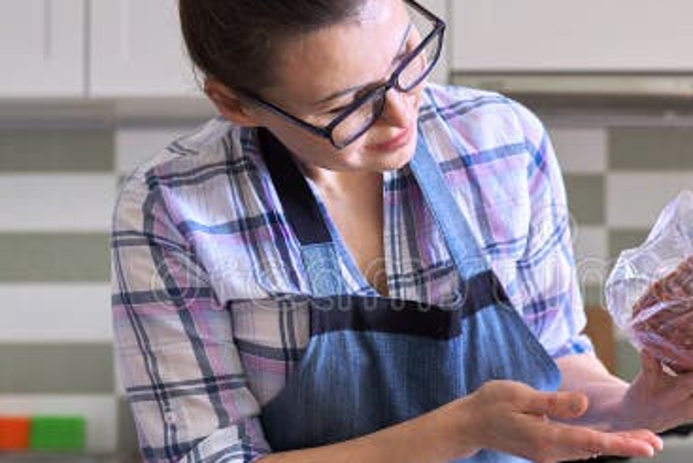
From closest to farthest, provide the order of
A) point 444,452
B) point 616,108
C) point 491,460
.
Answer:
point 444,452 → point 491,460 → point 616,108

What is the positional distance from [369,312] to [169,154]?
0.88 feet

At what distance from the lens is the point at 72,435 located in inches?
109

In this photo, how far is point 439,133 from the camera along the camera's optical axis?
57.8 inches

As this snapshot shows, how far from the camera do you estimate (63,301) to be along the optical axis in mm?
2817

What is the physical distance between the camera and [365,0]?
4.05 feet

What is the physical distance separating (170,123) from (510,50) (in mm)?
745

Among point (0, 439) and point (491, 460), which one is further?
point (0, 439)

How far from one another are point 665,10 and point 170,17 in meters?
0.88

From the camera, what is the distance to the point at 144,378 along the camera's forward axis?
1.36m

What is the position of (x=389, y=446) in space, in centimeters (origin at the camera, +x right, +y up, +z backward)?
(4, -19, -120)

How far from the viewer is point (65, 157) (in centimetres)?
283

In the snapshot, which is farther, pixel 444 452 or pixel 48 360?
pixel 48 360

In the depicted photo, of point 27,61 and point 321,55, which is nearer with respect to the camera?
point 321,55

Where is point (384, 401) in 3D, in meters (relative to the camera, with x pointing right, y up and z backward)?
(0.04, -0.18, -1.41)

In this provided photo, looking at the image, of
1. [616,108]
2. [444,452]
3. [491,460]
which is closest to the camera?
[444,452]

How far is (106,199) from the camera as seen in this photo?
2825 mm

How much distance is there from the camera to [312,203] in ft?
4.69

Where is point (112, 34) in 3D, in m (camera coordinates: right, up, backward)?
(-0.42, 0.35, -2.48)

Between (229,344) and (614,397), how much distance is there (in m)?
0.39

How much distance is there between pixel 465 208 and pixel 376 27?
0.93 feet

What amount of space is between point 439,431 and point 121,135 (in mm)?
1764

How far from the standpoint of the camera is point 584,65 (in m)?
2.41
